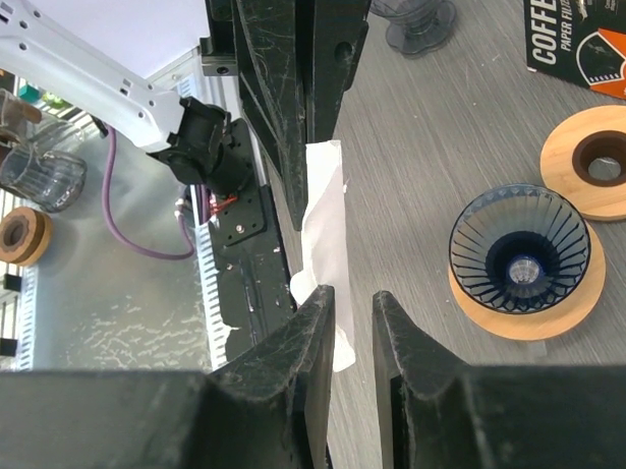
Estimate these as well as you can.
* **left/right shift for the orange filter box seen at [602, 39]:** Right by 0.228 m
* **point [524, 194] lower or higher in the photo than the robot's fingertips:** Higher
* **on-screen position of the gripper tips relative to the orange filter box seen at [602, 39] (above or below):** Below
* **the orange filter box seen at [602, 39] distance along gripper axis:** 0.324 m
